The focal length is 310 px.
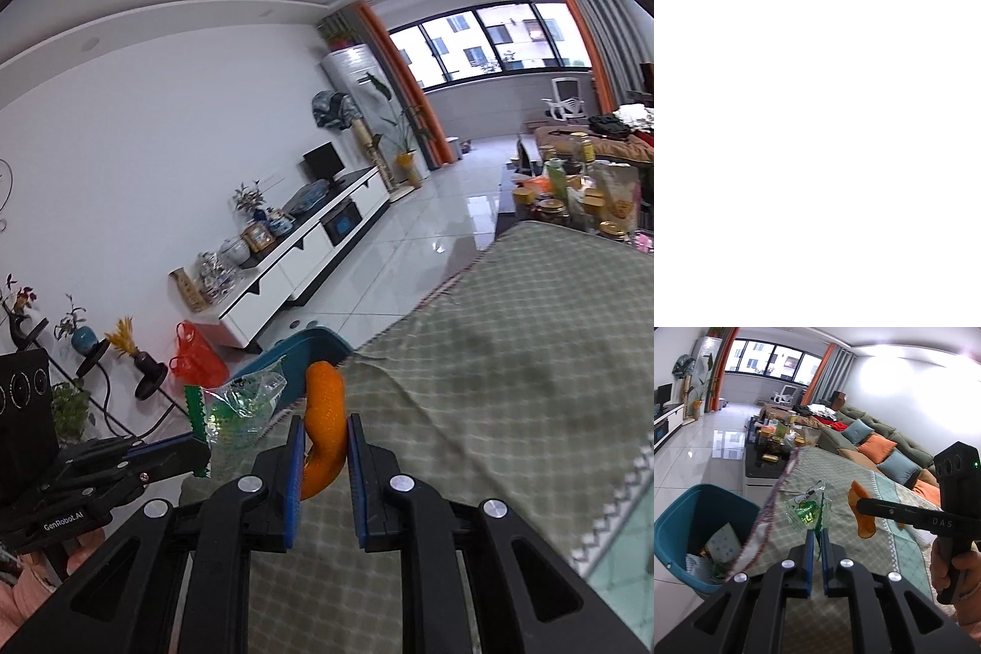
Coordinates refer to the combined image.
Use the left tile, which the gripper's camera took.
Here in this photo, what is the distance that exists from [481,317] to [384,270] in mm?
1610

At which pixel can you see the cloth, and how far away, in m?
[530,352], 0.154 m

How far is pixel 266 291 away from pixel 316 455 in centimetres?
158.8

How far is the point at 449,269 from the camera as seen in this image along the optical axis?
1.498 metres

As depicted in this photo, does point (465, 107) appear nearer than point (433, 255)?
No

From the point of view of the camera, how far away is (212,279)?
5.166 feet

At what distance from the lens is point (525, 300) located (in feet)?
0.619

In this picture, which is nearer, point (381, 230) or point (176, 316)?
point (176, 316)

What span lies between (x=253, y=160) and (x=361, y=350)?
6.914 feet

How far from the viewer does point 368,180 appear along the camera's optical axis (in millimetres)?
2316

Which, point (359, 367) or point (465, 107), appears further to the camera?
point (465, 107)

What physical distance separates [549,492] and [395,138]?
3.184 metres

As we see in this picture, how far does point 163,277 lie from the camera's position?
1489 millimetres

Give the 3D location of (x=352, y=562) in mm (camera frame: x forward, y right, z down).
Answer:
(121, 13, 117)

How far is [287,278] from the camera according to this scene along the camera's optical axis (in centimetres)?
174.8

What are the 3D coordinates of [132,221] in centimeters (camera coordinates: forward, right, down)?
(133.9, -102.4, -57.6)

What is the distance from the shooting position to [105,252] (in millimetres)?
1242

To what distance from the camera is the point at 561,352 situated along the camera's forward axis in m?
0.142
